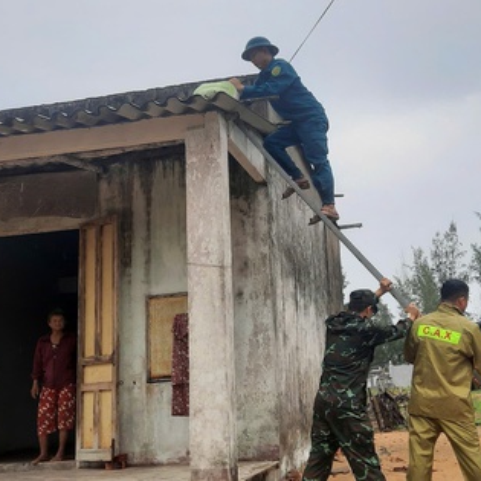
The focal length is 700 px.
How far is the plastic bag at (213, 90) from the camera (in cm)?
548.0
